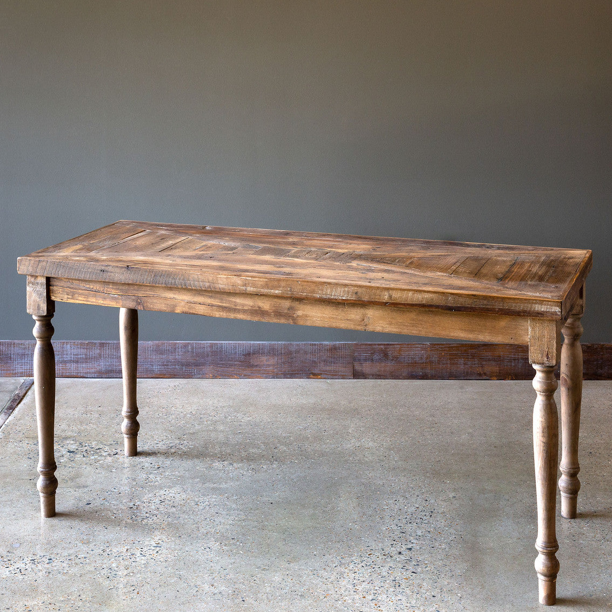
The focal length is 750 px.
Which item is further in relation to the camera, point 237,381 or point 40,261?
point 237,381

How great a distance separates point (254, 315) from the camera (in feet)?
6.74

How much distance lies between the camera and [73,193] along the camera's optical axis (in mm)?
3618

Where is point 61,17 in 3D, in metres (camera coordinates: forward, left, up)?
(3.48, 1.13, 1.34)

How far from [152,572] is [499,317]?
1.17 metres

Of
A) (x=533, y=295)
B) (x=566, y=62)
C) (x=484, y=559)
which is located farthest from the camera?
(x=566, y=62)

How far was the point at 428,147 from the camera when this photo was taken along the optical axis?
3519 mm

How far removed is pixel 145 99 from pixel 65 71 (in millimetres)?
395

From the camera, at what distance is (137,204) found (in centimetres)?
363

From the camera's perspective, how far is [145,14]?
3.46 m

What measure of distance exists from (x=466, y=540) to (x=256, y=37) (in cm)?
241

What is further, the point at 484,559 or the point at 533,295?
the point at 484,559

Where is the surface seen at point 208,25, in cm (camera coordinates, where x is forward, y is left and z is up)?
(346, 45, 130)

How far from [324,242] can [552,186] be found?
5.07 feet

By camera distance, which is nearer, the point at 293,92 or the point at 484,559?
the point at 484,559

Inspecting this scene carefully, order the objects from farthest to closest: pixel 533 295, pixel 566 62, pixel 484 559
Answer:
pixel 566 62 > pixel 484 559 > pixel 533 295

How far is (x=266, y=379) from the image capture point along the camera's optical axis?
3661 millimetres

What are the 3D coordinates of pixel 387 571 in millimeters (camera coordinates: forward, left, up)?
(2066, -227, -736)

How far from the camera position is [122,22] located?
137 inches

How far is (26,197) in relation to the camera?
362cm

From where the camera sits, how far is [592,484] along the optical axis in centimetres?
255

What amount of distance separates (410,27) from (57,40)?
5.38 feet

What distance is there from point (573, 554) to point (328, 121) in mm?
2204
